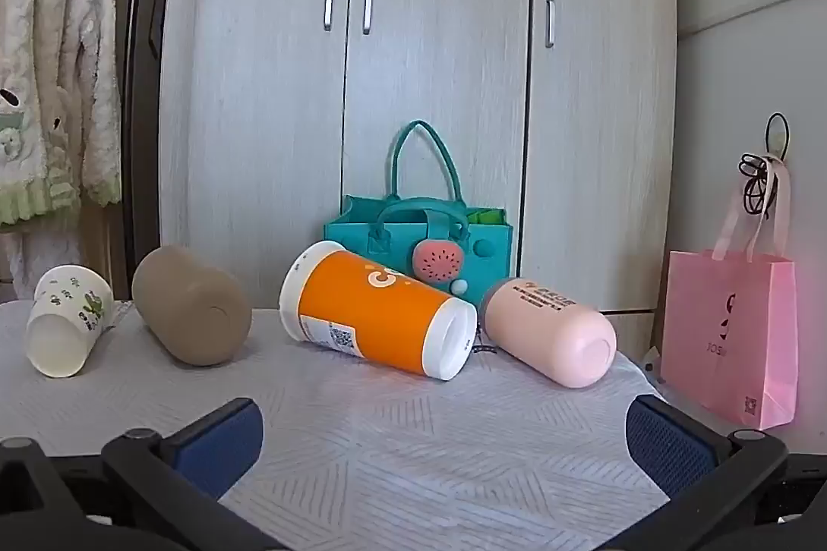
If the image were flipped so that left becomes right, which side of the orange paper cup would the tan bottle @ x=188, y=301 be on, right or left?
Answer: right
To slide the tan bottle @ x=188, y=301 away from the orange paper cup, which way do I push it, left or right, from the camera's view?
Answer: left
